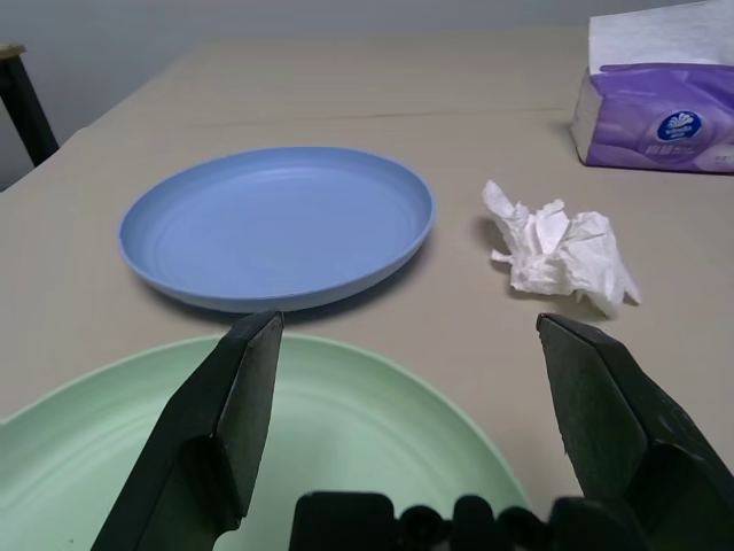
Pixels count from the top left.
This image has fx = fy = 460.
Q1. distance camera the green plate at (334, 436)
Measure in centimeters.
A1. Looks like 17.6 cm.

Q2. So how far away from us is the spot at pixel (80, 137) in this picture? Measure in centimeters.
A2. That's 48.8 cm.

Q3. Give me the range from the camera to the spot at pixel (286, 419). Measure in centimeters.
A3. Looks like 18.2 cm.

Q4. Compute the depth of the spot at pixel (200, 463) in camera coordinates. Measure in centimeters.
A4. It's 7.6 cm away.

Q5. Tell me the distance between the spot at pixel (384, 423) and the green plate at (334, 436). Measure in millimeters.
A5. Straight line: 21 mm.

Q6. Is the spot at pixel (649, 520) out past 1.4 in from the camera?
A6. yes

